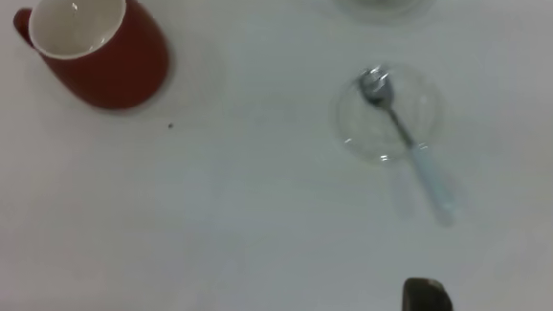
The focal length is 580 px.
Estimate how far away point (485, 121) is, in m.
0.460
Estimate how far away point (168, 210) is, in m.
0.471
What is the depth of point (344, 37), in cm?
50.5
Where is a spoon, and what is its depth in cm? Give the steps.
Position in the image: (375, 79)
Opposite edges: (369, 69), (440, 211)
Size in pixels = sqrt((440 - 369)^2 + (211 - 69)^2) = 159 px
Actual size ≈ 13.4 cm
Depth = focal length * actual size / size in pixels = 580 * 13.4 / 159 = 48.9 cm
